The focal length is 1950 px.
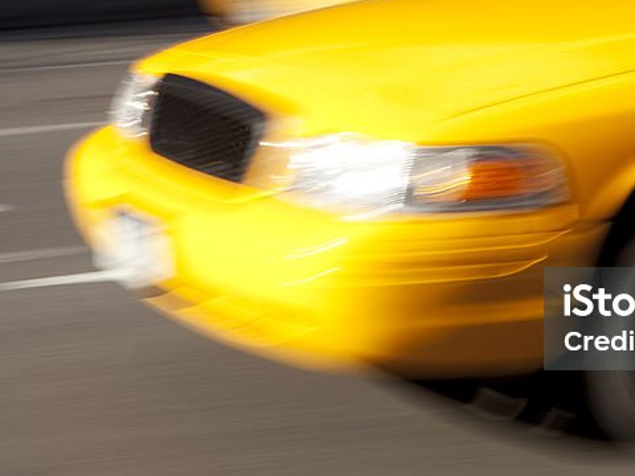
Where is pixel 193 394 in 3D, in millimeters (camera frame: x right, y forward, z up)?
(-332, 5294, -422)

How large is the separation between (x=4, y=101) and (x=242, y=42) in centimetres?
524

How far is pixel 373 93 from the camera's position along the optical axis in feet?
15.2

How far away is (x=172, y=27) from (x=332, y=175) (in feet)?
30.5

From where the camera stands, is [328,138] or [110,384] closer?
[328,138]

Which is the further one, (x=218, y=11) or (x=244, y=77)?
(x=218, y=11)

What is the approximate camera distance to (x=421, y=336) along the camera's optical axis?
435 cm

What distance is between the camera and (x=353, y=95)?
4.64 meters

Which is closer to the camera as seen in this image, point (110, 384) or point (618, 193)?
point (618, 193)

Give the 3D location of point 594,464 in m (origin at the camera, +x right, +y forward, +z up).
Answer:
(0.66, 4.64, -0.54)

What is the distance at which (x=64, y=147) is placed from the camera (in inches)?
351

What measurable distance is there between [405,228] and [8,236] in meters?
3.14

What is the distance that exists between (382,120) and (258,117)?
40 cm

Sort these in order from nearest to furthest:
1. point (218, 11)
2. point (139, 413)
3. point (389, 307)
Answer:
point (389, 307), point (139, 413), point (218, 11)

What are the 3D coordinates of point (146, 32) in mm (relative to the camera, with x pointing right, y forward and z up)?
(-1166, 13311, 1402)

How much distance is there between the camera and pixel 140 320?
6.01m

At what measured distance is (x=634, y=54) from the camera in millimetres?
4535

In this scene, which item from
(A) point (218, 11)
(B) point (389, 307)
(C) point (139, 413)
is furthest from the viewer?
(A) point (218, 11)

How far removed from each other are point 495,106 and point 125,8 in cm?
1060

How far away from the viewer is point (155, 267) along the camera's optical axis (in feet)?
16.0

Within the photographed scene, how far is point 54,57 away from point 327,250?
8077mm

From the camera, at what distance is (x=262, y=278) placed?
176 inches

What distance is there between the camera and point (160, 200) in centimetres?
488
